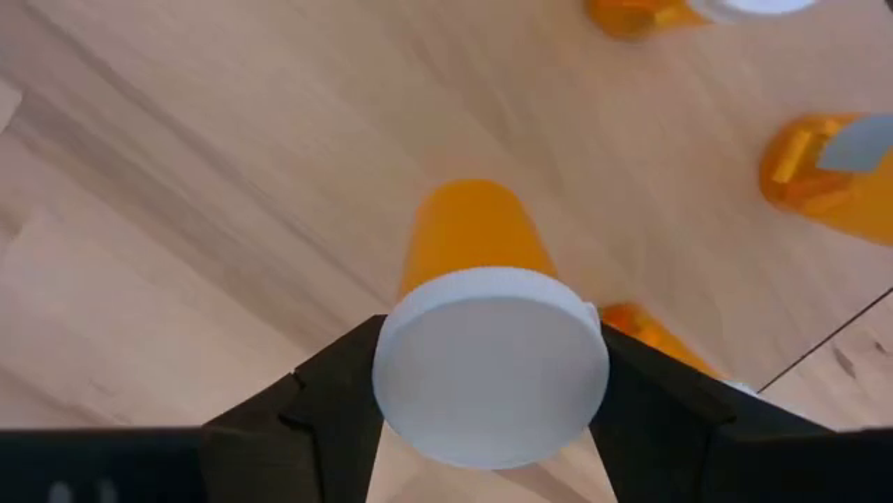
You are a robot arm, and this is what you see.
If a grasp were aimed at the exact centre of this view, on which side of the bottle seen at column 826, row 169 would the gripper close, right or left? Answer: left
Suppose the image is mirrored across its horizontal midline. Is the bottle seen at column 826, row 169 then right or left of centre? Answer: right
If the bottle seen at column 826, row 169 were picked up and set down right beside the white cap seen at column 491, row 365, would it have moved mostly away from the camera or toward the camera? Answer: toward the camera
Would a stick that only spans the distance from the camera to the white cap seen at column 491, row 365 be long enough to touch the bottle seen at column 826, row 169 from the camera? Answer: no
